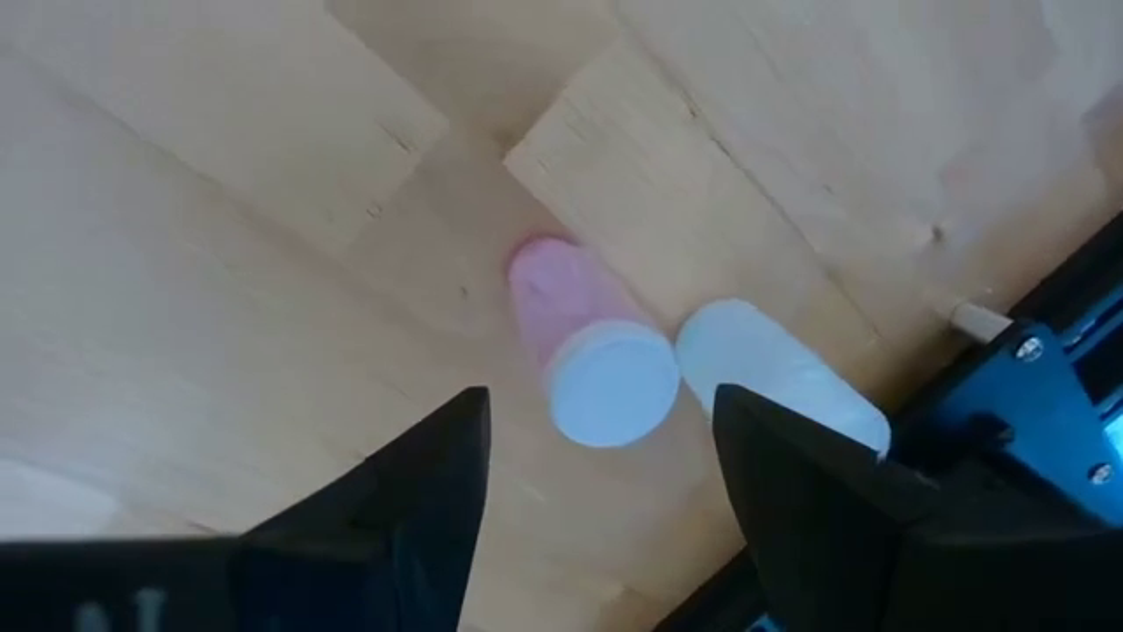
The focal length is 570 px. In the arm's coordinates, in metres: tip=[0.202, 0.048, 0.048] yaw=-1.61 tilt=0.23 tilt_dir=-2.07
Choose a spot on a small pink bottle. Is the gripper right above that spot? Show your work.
Small pink bottle: at (602, 351)
Where the gripper would land: (608, 393)
Gap right in the picture ≈ -0.001 m
Gap up in the picture ≈ 0.009 m
Picture right, in the arm's axes = (cos(yaw), sin(yaw)) = (cos(-1.61), sin(-1.61)) = (-0.039, -0.999)
Picture up, in the arm's axes = (-sin(yaw), cos(yaw)) = (0.999, -0.039)
Move = gap right × picture right + gap up × picture up = -0.001 × (-0.039, -0.999) + 0.009 × (0.999, -0.039) = (0.009, 0.001) m
New position = tip + move = (0.202, 0.048) + (0.009, 0.001) = (0.211, 0.049) m
Length of the move = √(0.009² + 0.001²) = 0.009 m
Lined up (within 0.02 m)? 0.009 < 0.02, so yes
